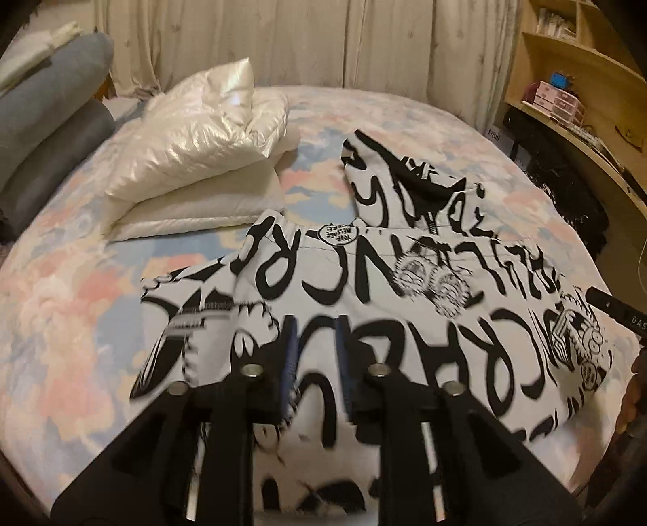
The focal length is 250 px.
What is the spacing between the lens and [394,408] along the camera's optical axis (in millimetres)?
63

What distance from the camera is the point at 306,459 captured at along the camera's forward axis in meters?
0.14

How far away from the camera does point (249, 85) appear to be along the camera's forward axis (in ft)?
1.07

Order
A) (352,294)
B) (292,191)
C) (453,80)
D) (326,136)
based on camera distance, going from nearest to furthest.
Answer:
(352,294), (292,191), (326,136), (453,80)

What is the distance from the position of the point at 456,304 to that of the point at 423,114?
0.96m

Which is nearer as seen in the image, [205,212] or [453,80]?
[205,212]

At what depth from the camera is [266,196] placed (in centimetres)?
32.9

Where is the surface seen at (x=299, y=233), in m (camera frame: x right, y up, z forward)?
(-0.024, 0.029, 0.302)

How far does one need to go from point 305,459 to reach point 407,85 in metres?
1.55

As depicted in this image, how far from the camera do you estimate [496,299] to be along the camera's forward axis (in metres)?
0.26

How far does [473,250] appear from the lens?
326mm

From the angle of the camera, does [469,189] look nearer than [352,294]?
No

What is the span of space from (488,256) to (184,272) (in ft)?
1.34

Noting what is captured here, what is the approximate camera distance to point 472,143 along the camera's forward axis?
0.75 m

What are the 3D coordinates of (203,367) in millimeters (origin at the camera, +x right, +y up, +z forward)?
(-89, -85, 165)

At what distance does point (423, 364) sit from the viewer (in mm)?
194

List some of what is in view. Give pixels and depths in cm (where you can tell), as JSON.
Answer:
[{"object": "pastel bedspread", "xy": [81, 291]}, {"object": "folded white puffer jacket", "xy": [194, 162], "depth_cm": 25.3}, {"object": "graffiti-print hoodie", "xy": [404, 283], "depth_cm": 27.2}]

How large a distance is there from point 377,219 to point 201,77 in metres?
0.36
